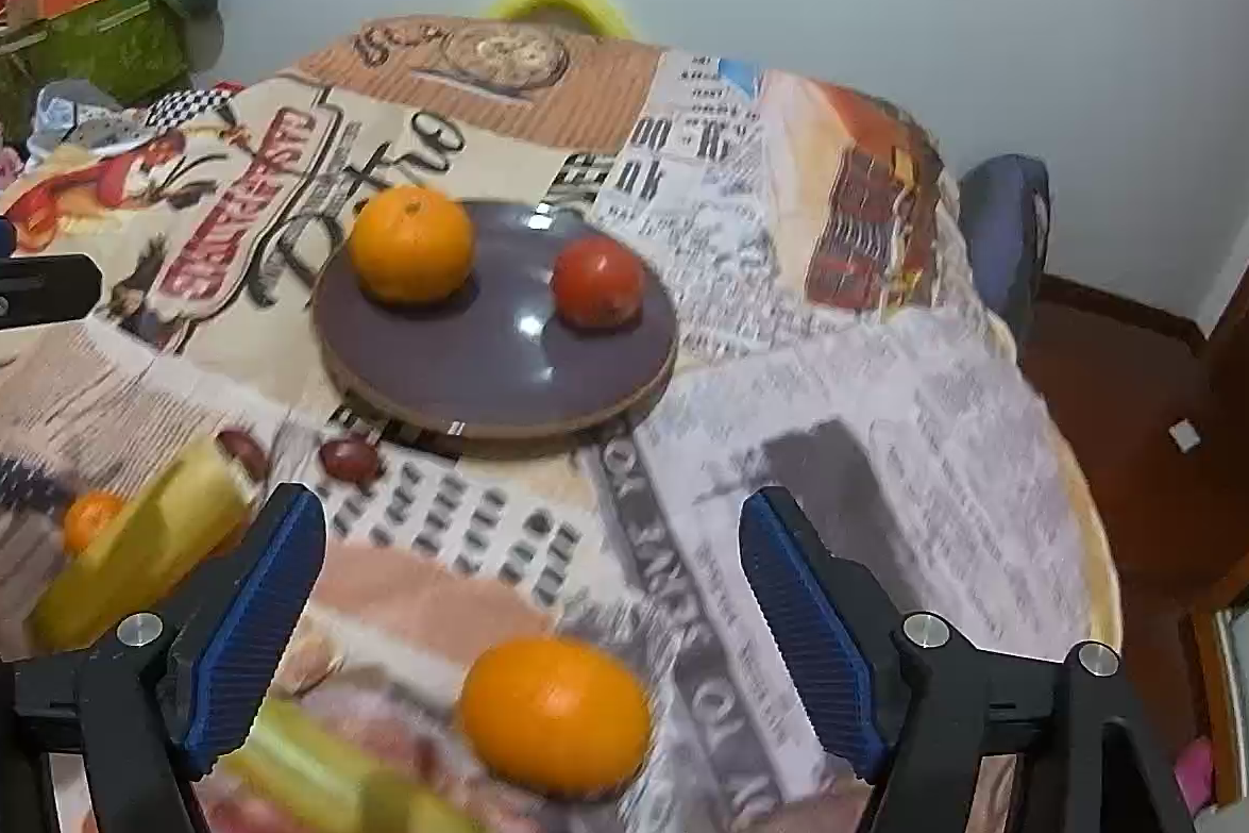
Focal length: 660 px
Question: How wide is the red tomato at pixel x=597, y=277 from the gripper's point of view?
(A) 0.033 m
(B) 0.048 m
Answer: B

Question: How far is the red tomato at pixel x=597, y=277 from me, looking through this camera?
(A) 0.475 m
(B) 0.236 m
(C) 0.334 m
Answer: C

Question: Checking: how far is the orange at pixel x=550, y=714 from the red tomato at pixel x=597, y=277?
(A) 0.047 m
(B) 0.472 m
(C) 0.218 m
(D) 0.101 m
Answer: C

